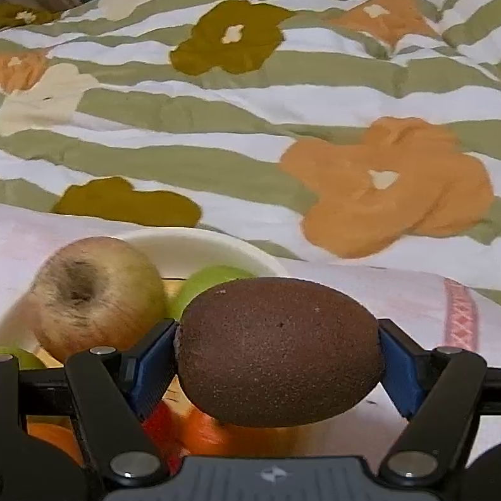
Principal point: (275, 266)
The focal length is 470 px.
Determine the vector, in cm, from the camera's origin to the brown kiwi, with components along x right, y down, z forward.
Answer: (-0.1, 3.3, 11.4)
